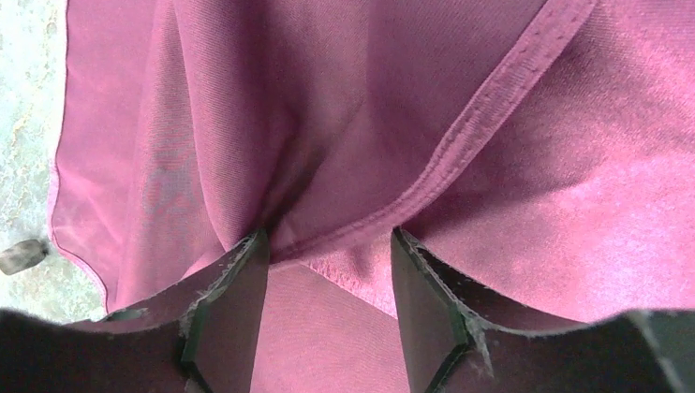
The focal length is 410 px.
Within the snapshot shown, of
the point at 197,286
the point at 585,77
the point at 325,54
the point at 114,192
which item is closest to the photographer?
the point at 197,286

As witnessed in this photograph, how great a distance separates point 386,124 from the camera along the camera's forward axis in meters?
0.14

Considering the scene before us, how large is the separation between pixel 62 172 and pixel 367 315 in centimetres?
22.2

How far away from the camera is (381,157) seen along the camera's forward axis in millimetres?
143

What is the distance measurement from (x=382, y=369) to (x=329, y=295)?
0.131 ft

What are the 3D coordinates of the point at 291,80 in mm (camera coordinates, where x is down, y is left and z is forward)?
(-43, 21, 149)

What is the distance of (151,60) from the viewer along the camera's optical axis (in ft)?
0.55

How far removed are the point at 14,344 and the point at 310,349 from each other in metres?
0.17

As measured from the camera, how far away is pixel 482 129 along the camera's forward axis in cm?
11.6

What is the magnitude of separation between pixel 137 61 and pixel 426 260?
6.90 inches

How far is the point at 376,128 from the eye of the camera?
5.62 inches

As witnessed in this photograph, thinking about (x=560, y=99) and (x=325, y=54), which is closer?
(x=560, y=99)

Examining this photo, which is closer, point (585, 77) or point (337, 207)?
point (585, 77)

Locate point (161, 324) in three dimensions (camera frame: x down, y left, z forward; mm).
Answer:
(21, 30, 65)

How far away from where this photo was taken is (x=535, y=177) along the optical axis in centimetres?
12.8

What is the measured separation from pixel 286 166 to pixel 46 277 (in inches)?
10.71

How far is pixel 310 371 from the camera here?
0.20 m

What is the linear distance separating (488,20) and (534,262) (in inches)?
3.06

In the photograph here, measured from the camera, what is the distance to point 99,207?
24.7cm

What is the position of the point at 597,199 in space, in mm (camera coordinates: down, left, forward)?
(1, -74, 122)

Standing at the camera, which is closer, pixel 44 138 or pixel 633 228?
pixel 633 228

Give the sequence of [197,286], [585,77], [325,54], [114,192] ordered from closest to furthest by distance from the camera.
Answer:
[197,286] < [585,77] < [325,54] < [114,192]

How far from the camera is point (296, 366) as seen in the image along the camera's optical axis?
20.2 centimetres
